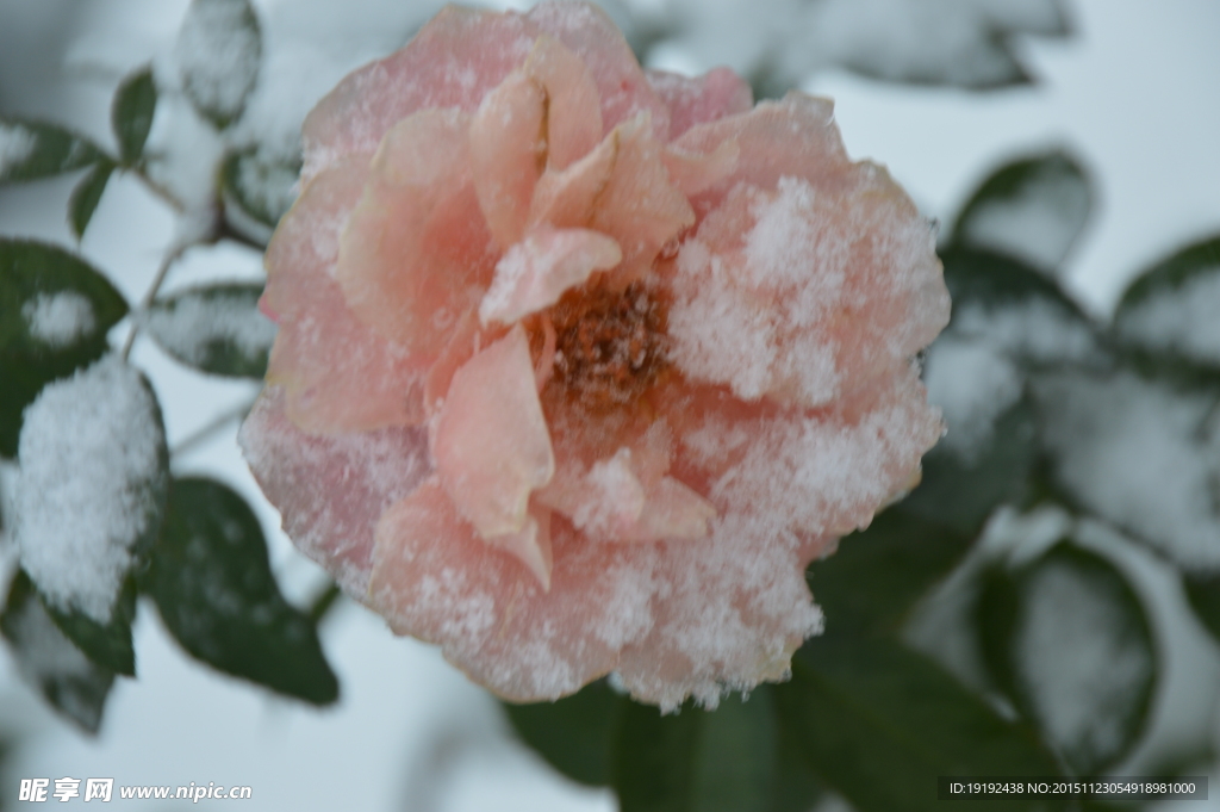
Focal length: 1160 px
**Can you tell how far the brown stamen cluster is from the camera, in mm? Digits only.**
138

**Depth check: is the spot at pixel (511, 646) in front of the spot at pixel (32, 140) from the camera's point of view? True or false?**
True.

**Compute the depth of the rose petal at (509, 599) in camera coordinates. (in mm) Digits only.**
125

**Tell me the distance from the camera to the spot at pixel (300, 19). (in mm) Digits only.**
198

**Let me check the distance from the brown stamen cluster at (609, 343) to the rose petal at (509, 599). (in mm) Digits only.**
33

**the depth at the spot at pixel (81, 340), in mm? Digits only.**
155

